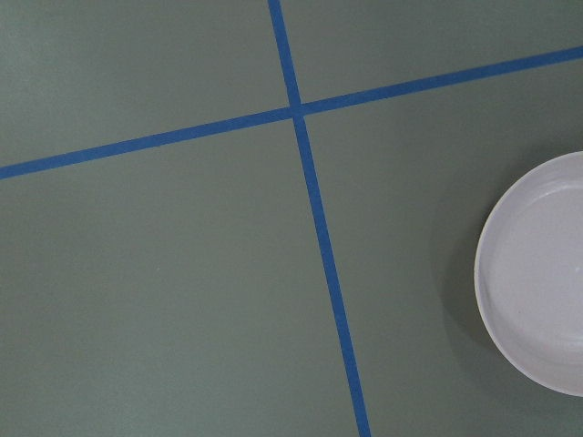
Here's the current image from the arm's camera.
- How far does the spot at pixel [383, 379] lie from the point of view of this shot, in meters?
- About 0.368m
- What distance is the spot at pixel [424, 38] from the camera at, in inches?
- About 14.3in
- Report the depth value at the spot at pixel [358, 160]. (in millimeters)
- About 366mm
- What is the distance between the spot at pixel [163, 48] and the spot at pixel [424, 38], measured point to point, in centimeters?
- About 22.5cm
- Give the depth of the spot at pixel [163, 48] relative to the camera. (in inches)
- About 14.3in
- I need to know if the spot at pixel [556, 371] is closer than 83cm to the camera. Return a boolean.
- True
